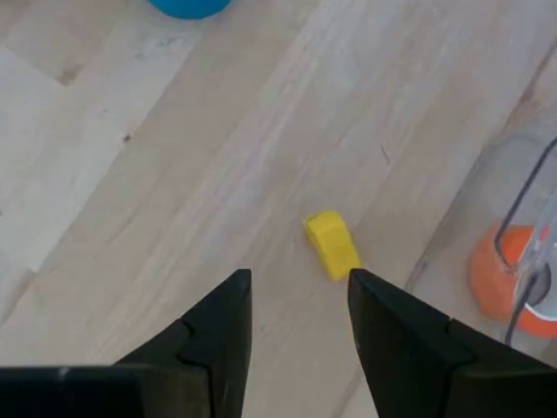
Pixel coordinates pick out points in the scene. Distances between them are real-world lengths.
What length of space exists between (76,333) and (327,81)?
209mm

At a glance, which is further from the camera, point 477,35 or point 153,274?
point 477,35

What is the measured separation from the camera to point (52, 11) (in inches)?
8.90

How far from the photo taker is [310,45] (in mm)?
243

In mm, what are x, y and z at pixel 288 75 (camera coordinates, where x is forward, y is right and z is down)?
(240, 6, -81)

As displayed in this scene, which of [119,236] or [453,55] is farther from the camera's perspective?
[453,55]

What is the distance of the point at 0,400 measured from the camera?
0.035 metres

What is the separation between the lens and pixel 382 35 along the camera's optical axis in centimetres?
24.9

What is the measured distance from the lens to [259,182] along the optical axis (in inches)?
9.21

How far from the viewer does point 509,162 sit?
0.829 feet

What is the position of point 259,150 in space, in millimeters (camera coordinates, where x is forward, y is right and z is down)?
(235, -12, -35)

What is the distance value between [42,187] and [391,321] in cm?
21.5

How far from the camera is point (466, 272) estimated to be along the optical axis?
0.804ft

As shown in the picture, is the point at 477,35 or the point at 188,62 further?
the point at 477,35

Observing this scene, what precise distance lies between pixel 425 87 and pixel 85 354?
0.259 metres

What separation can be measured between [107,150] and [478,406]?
8.74 inches

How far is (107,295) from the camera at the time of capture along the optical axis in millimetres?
220

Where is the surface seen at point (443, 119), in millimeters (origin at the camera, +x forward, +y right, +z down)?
(250, 103, -56)

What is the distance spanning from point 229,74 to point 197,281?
0.125 meters

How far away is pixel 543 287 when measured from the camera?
0.222m

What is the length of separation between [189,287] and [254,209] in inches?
2.35
